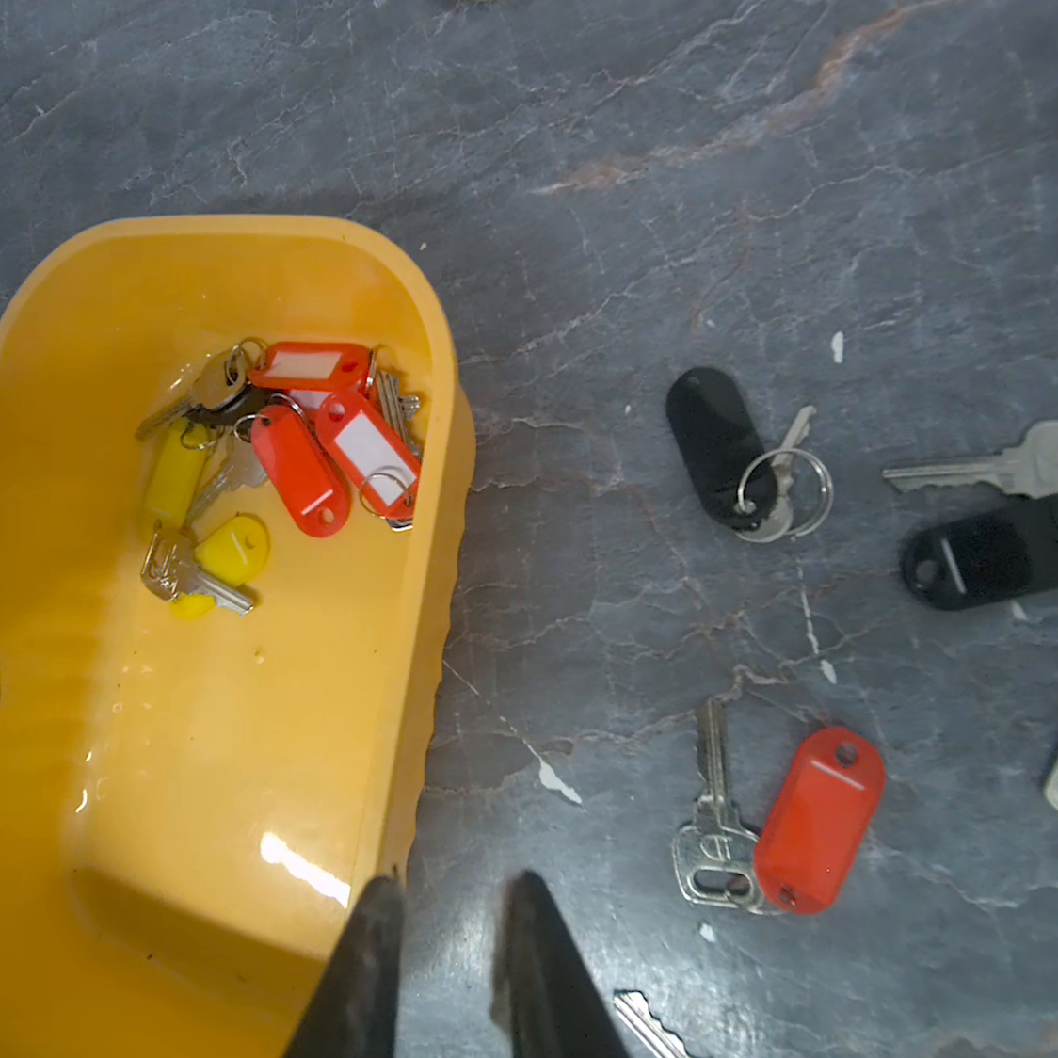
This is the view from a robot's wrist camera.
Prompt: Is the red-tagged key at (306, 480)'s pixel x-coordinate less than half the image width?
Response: yes

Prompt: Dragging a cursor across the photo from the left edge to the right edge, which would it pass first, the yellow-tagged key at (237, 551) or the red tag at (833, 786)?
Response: the yellow-tagged key

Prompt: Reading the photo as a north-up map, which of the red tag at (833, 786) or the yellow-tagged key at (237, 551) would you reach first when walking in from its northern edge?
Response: the yellow-tagged key

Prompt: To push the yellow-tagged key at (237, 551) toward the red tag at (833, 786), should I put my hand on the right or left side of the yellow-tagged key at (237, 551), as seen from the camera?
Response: left

